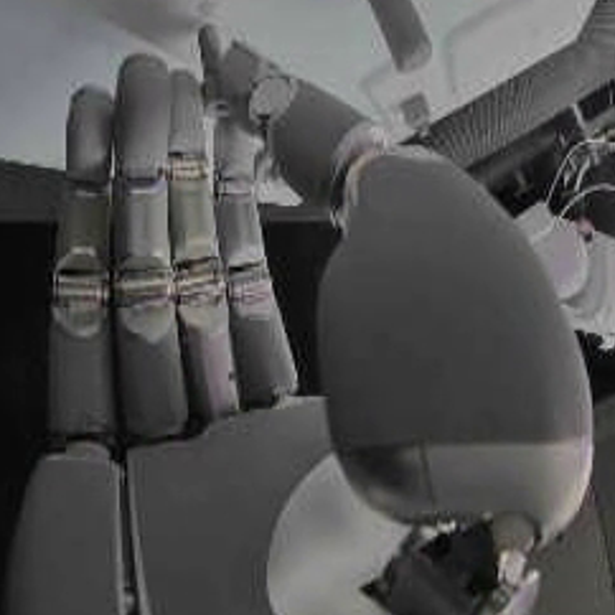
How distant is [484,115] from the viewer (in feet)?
1.29

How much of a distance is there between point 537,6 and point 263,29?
0.681 feet

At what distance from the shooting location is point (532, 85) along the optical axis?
349mm

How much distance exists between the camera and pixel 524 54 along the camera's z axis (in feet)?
0.81

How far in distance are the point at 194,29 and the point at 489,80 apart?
29.6 centimetres

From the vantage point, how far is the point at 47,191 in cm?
18.9

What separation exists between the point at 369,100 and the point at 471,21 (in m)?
0.09

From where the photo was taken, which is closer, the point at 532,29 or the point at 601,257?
the point at 532,29

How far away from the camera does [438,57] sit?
0.657 feet

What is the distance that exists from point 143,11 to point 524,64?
1.159 ft

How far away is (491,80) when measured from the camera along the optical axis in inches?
10.99

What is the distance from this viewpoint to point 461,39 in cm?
18.9

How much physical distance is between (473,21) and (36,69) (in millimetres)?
243

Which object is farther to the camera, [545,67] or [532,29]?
[545,67]

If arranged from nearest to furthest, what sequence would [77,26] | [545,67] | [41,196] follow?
[77,26] < [41,196] < [545,67]

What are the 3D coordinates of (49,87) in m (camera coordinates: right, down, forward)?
(-0.110, -0.067, 0.106)

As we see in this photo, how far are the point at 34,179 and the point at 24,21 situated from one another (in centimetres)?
12.5

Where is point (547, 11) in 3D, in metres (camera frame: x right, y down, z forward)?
(0.191, -0.170, 0.183)

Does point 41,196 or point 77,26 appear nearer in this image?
point 77,26

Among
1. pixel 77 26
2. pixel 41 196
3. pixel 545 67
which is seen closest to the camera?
pixel 77 26

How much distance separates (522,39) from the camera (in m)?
0.21

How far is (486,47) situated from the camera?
21.0 centimetres

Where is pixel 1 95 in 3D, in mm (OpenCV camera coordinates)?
(-127, -61, 95)
